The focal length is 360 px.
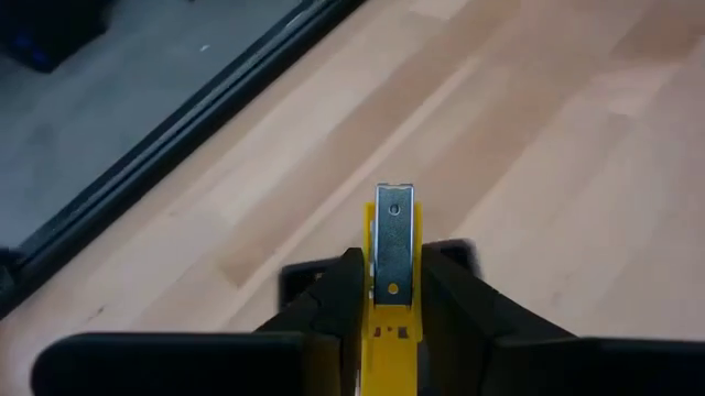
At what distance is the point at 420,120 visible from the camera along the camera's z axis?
30.4 cm

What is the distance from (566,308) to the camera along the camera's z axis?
0.217 meters

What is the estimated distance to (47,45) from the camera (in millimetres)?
1918

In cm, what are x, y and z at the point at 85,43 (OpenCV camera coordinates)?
(-159.0, -93.4, 207.4)

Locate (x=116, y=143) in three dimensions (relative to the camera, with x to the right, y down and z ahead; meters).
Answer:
(-1.123, -0.275, 1.657)

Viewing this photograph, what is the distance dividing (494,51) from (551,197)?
154 mm

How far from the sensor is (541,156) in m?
0.267

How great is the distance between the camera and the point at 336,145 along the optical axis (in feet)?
1.015

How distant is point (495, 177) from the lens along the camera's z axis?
10.49 inches

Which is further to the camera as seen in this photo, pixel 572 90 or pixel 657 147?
pixel 572 90

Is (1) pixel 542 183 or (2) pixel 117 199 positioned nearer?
(1) pixel 542 183

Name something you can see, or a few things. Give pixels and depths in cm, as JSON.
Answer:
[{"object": "yellow stapler", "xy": [393, 244], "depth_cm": 9.6}]

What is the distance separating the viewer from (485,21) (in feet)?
1.130

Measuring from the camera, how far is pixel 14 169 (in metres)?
1.705

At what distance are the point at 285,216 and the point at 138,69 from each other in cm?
207.6

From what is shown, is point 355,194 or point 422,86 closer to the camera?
point 355,194

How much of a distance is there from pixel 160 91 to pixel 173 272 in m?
1.801

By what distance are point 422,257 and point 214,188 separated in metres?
0.262
